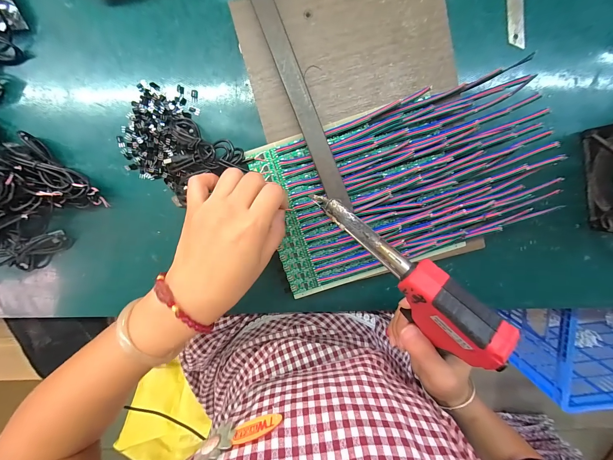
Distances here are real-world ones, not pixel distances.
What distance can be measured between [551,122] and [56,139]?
0.568 meters

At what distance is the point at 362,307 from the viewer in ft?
1.086

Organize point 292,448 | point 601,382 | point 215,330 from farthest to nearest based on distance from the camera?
point 601,382 → point 215,330 → point 292,448

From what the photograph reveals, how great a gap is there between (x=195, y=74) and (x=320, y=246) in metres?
0.231

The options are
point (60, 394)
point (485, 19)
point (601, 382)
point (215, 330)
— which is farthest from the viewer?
point (601, 382)

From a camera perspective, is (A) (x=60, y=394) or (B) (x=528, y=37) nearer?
(A) (x=60, y=394)

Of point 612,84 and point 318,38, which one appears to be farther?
point 612,84

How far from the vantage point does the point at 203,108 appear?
0.960ft

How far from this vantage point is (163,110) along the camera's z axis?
0.287 meters

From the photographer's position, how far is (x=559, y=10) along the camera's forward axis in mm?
282

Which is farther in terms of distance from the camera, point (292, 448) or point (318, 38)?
point (318, 38)

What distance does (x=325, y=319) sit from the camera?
363 mm

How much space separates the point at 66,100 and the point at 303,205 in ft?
0.928

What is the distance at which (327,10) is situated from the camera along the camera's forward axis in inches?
9.89

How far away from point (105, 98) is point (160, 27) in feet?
0.318

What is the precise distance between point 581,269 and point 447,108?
271mm

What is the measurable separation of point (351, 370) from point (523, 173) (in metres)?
0.256

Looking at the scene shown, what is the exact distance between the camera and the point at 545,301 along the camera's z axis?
0.334m

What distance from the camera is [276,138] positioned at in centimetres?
26.9

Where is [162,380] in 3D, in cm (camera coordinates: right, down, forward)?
(-48.3, 50.4, 88.1)

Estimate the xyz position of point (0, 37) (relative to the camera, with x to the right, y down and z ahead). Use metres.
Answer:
(-0.313, -0.197, 0.269)

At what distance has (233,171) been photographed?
0.232 metres

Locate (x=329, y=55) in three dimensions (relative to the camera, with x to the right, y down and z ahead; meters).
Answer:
(0.023, -0.171, 0.258)
